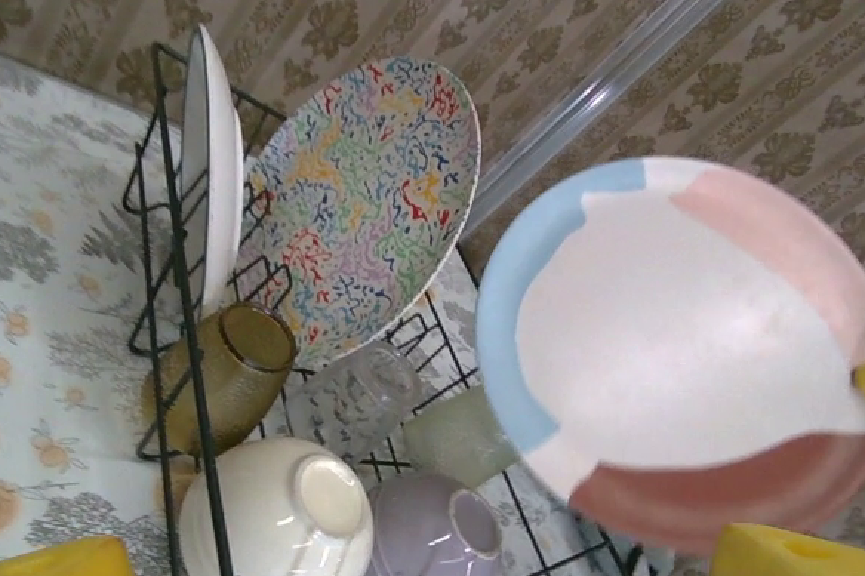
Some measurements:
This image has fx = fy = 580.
**To shove the plate at column 676, row 320 toward the middle of the image, which side of it do you press on, left or right?
A) right B) left**
A

**Viewed in portrait after an anticlockwise quarter-turn, does the amber-brown cup lie toward the bottom or top?
A) bottom B) top**
A

